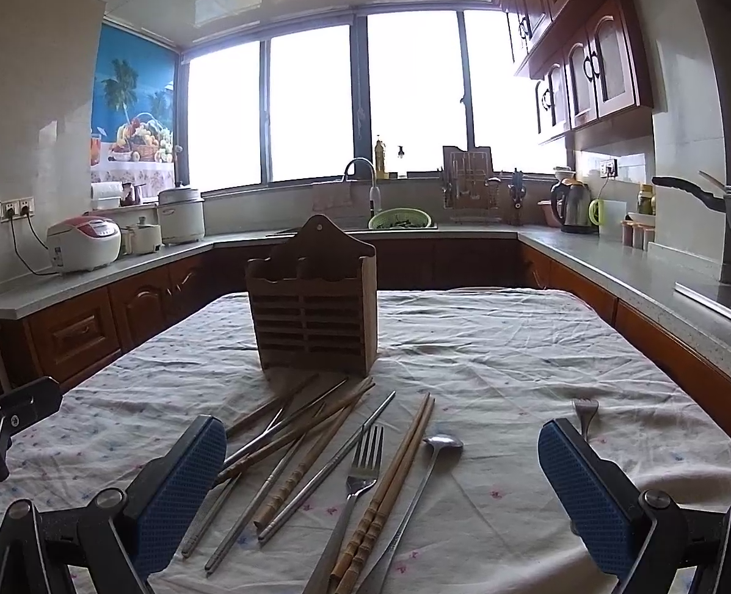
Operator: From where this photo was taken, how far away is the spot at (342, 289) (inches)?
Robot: About 16.4 in.
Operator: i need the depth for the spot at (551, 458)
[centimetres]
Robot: About 9.2 cm.
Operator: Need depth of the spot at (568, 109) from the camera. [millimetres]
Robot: About 1346 mm.
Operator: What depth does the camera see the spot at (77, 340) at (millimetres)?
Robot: About 939 mm.
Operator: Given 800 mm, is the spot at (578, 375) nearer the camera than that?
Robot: Yep.
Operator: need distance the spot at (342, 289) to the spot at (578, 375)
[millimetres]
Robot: About 295 mm.
